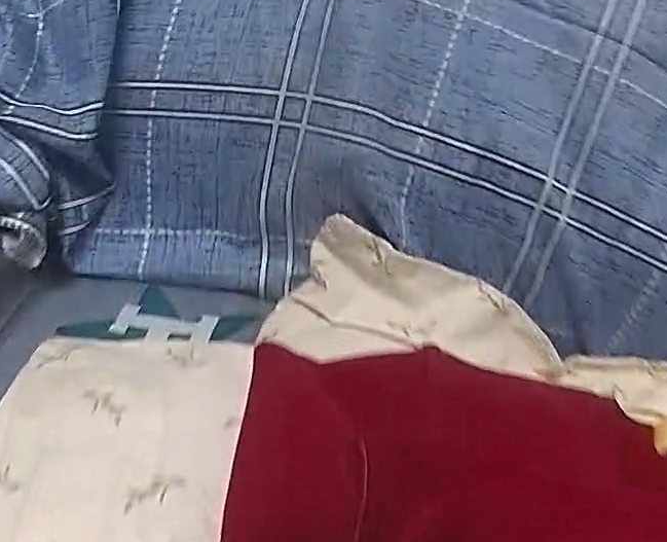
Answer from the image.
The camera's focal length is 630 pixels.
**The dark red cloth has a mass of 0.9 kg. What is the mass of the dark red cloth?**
The mass of the dark red cloth is 0.9 kg.

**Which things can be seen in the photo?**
The photo shows blue plaid fabric, cream cloth with small sprigs, dark red cloth, and a grey surface bearing a green and white design.

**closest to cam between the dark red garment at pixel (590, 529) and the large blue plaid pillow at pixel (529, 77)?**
The dark red garment.

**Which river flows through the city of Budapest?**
The Danube

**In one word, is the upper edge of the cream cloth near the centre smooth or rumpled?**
Rumpled

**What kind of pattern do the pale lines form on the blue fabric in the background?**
A plaid pattern

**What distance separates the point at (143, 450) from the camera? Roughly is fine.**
10 inches.

